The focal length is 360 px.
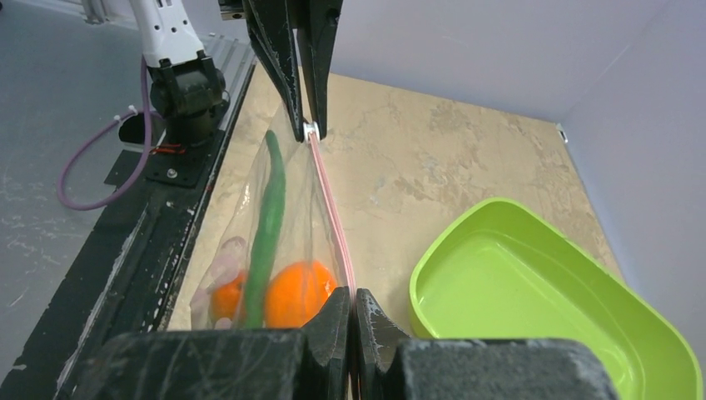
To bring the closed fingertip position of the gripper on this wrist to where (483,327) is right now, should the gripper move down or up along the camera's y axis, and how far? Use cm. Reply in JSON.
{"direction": "down", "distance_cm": 13.7}

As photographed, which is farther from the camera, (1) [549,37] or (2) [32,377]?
(1) [549,37]

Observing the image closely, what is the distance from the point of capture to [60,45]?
62.8cm

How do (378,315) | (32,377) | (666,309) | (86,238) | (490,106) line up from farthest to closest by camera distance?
(490,106) > (666,309) > (86,238) > (32,377) > (378,315)

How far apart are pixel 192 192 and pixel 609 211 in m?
0.758

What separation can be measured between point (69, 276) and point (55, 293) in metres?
0.023

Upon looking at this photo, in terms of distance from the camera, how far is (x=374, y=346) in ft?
0.271

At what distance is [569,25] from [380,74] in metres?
0.388

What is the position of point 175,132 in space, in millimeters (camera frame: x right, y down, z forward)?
(-275, -108, 536)

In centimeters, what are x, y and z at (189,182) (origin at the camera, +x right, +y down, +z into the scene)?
(-24.9, -3.2, 52.7)

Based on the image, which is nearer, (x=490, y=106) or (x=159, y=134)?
(x=159, y=134)

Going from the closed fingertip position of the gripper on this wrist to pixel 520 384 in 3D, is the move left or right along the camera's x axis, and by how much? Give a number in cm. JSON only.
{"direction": "right", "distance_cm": 1.6}

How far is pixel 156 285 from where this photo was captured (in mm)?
439

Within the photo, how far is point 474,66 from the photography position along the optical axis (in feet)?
2.568

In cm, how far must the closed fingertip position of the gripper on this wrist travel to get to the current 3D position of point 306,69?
13.9

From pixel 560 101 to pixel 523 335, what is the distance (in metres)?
0.592

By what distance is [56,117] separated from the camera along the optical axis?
1.768 feet

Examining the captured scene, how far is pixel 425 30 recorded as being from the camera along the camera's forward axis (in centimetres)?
72.6

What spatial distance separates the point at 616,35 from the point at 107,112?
0.948 m

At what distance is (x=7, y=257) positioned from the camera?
1.354 feet

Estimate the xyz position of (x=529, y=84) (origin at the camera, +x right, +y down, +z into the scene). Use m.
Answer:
(0.384, -0.271, 0.812)

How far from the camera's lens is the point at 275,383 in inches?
1.42

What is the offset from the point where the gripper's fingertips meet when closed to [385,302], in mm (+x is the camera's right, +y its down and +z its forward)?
(38, 99, 353)

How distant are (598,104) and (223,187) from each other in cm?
78.7

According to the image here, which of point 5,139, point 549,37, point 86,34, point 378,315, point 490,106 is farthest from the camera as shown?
point 490,106

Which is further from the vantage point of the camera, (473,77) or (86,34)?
(473,77)

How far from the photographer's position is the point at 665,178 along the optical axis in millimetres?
607
